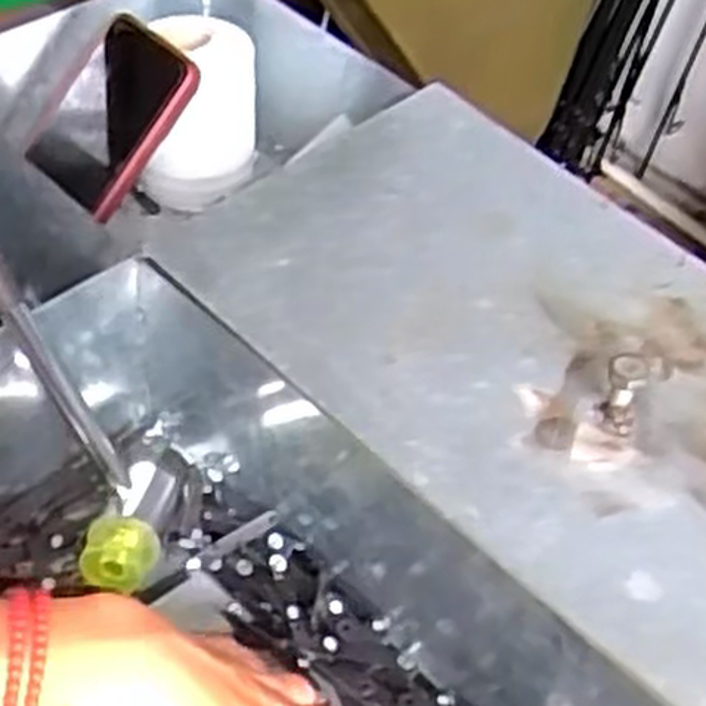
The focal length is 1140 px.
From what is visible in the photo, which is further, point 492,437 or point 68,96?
point 68,96

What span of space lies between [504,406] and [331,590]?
0.13 m

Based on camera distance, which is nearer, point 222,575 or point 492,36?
point 222,575

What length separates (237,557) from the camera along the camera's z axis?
54.6 centimetres

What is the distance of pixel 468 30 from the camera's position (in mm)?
1078

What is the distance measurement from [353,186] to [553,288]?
0.11 metres

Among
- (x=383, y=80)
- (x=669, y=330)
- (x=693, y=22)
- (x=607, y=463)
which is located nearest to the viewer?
(x=607, y=463)

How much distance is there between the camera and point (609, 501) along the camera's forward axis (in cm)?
45.1

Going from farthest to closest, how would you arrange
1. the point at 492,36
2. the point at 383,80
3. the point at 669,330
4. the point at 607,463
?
1. the point at 492,36
2. the point at 383,80
3. the point at 669,330
4. the point at 607,463

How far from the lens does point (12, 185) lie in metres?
0.59

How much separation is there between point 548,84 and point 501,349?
2.358 feet

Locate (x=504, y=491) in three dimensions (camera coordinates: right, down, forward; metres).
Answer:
(0.060, 0.055, 0.452)

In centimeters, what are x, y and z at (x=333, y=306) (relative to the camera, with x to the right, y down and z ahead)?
(-0.9, -2.1, 51.5)

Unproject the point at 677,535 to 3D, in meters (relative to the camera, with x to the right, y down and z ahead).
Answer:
(0.126, 0.071, 0.441)

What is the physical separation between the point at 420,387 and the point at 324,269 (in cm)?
8.2

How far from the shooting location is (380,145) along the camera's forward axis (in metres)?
0.59

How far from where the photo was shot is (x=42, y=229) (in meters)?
0.59

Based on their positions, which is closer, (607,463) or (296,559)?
(607,463)

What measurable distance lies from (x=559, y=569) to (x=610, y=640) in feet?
0.11

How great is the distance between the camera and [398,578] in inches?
21.15

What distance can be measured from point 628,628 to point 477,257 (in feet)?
0.64

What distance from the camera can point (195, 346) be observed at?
1.716 ft

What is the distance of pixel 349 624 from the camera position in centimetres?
52.3
